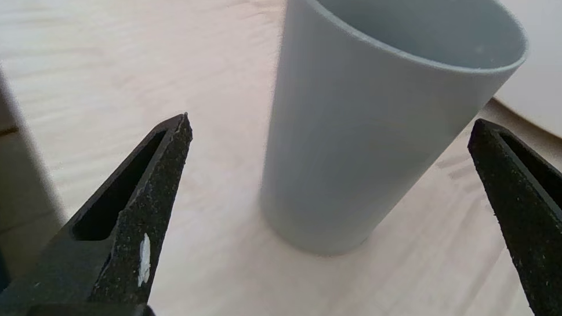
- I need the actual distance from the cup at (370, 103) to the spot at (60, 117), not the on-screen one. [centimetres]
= 19.0
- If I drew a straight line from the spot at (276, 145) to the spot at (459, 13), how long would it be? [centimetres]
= 9.1
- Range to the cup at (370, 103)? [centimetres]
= 11.5
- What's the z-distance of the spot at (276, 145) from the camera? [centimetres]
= 16.0
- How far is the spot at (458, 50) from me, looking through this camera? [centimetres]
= 14.7
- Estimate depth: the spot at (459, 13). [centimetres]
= 14.4
